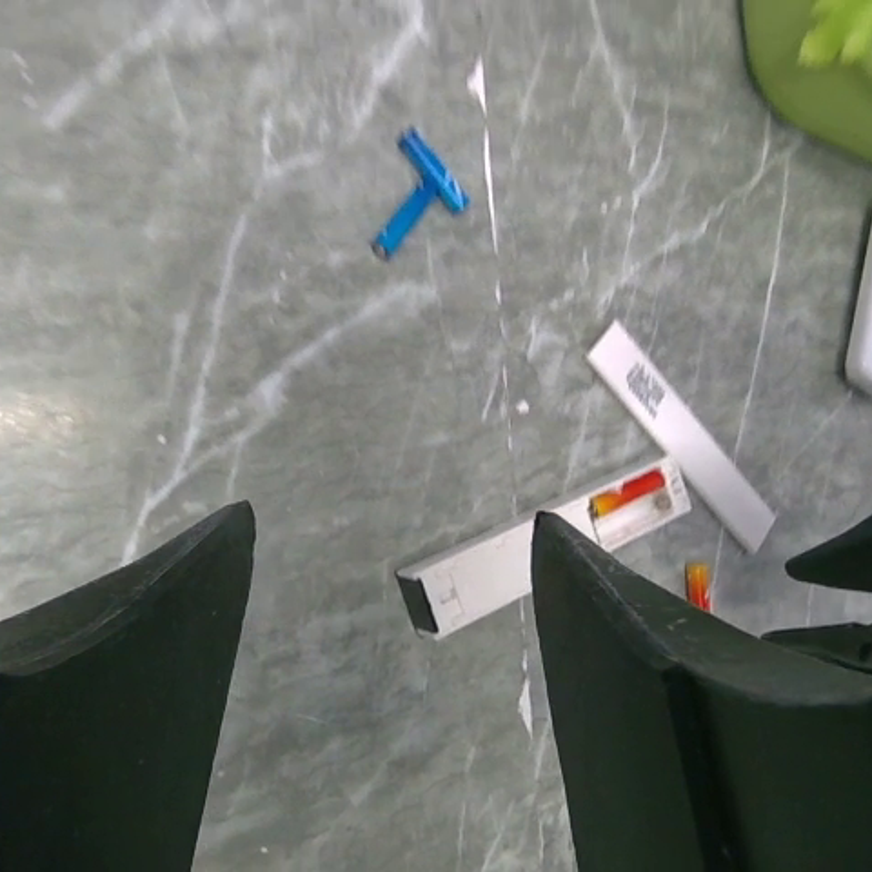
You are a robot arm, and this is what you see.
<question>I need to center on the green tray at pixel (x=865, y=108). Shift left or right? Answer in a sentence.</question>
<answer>To line up with the green tray at pixel (x=865, y=108), the gripper must shift right.</answer>
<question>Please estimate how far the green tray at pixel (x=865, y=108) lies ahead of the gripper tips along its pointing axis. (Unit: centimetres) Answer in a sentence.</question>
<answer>The forward distance from the fingertips along the gripper's axis to the green tray at pixel (x=865, y=108) is 31.5 cm.</answer>
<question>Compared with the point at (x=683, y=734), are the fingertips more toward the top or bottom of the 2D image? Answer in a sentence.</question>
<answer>The fingertips are closer to the top edge than the point at (x=683, y=734).</answer>
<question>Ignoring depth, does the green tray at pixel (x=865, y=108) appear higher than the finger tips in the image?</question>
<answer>Yes.</answer>
